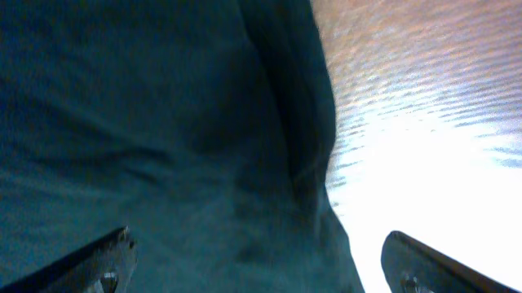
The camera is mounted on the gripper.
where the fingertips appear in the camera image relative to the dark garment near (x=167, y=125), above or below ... Below.
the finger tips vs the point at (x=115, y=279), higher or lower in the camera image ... Higher.
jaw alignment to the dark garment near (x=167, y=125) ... 4.1 centimetres left and 2.9 centimetres up.
